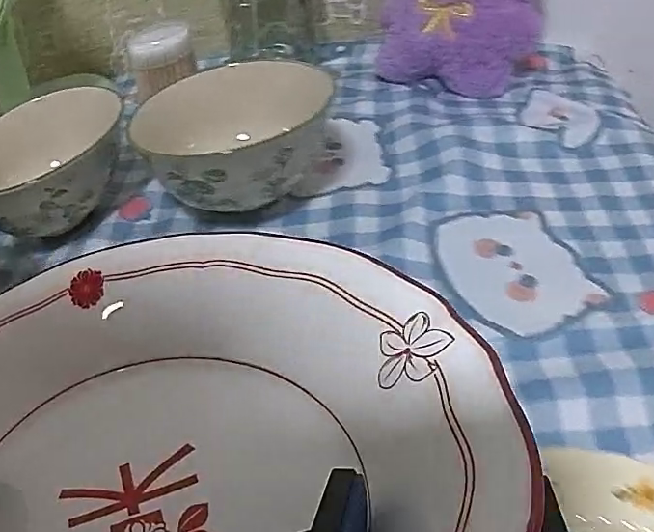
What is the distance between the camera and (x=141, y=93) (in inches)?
19.02

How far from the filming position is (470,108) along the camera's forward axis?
17.92 inches

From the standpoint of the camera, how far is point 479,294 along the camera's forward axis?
11.69 inches

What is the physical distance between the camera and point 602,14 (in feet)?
1.733

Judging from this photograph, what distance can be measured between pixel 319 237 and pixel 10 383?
8.51 inches

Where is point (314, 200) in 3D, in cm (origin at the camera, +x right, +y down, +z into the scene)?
(-0.8, -4.2, 37.7)

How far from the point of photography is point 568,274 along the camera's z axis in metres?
0.302

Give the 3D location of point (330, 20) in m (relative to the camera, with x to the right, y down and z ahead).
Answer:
(-0.005, -0.245, 0.561)

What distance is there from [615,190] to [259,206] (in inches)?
8.96

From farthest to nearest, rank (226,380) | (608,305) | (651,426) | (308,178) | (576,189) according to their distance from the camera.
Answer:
(308,178)
(576,189)
(608,305)
(651,426)
(226,380)

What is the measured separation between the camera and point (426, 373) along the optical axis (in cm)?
12.5

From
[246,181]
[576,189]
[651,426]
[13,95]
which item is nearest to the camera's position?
[651,426]

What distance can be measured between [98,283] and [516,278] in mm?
215

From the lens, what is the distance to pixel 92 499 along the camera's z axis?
0.137 m

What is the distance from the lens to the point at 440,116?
436 millimetres

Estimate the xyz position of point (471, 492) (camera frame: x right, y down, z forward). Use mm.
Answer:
(25, 41, 100)

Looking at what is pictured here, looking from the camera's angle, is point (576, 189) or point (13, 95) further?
point (13, 95)

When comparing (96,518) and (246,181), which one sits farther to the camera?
(246,181)

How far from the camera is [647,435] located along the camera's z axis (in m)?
0.221

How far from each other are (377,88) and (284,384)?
1.278 feet

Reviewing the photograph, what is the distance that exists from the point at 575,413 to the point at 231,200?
0.212 metres

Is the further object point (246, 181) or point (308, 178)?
point (308, 178)

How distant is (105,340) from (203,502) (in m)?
0.060
